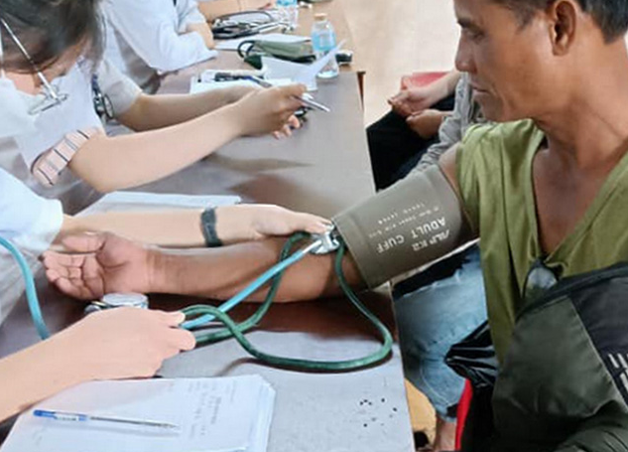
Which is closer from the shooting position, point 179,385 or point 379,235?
point 179,385

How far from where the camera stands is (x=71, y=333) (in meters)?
1.01

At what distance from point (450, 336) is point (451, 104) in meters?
1.07

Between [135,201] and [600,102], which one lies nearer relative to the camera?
[600,102]

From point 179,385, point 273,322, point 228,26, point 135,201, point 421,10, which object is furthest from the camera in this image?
point 421,10

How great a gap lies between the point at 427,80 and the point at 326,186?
4.64 feet

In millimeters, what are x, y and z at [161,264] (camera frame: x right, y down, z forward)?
(-216, 55, 1289)

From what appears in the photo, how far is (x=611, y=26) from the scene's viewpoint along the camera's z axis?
108cm

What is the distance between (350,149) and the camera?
1.89 metres

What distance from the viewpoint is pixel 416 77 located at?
9.79 ft

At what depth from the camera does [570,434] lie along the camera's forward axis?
1033mm

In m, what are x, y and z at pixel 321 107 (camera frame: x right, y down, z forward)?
(0.02, -0.29, 2.18)

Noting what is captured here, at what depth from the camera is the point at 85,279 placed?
1.27m

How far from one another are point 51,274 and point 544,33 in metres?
0.74

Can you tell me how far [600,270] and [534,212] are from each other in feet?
1.07

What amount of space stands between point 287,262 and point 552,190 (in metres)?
0.38

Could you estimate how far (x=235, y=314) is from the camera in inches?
48.1

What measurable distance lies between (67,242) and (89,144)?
48 centimetres

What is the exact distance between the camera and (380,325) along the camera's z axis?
3.85 feet

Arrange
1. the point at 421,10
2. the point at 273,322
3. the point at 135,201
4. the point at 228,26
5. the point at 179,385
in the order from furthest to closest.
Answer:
the point at 421,10 → the point at 228,26 → the point at 135,201 → the point at 273,322 → the point at 179,385

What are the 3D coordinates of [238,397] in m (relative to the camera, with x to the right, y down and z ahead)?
(-0.08, 0.19, 0.99)

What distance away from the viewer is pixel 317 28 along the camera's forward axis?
2.86 m

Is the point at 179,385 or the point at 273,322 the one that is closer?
the point at 179,385
